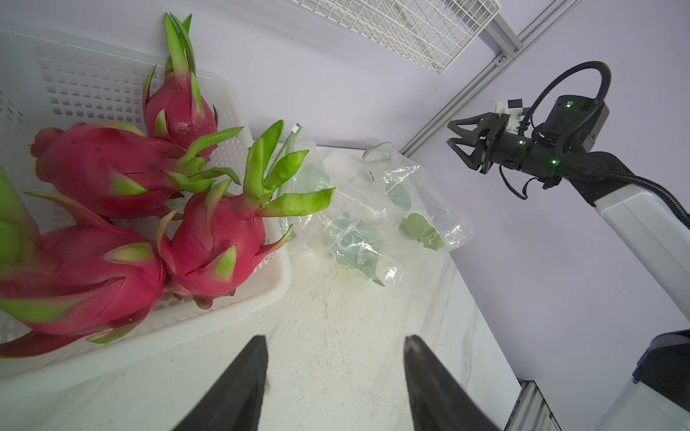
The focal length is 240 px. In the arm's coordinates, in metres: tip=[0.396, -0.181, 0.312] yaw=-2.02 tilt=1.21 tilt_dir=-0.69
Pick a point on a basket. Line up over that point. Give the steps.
Basket: at (70, 79)
Spot straight below the gripper: (211, 395)
Gap right in the image ≈ -0.267 m
Gap up in the image ≈ 0.293 m
Image right, in the arm's axes = (cos(yaw), sin(yaw)) = (cos(-2.02), sin(-2.02)) = (-0.434, -0.901)
Image up, in the arm's axes = (-sin(yaw), cos(yaw)) = (0.901, -0.434)
Move = gap right · image right + gap up · image up = -0.267 · (-0.434, -0.901) + 0.293 · (0.901, -0.434) = (0.380, 0.113) m
Goal = tip + move = (0.396, -0.181) + (0.380, 0.113) = (0.776, -0.068) m
Distance to move = √(0.380² + 0.113²) = 0.396 m
Lined up before moving (within 0.02 m)? 0.396 ≥ 0.02, so no
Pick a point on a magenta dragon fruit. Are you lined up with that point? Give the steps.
Magenta dragon fruit: at (120, 171)
Spot straight below the gripper: (211, 395)
Gap right in the image ≈ -0.157 m
Gap up in the image ≈ 0.170 m
Image right, in the arm's axes = (cos(yaw), sin(yaw)) = (cos(-2.02), sin(-2.02)) = (-0.434, -0.901)
Image up, in the arm's axes = (-sin(yaw), cos(yaw)) = (0.901, -0.434)
Move = gap right · image right + gap up · image up = -0.157 · (-0.434, -0.901) + 0.170 · (0.901, -0.434) = (0.221, 0.068) m
Goal = tip + move = (0.396, -0.181) + (0.221, 0.068) = (0.617, -0.113) m
Distance to move = √(0.221² + 0.068²) = 0.231 m
Lined up (within 0.02 m)? 0.231 ≥ 0.02, so no
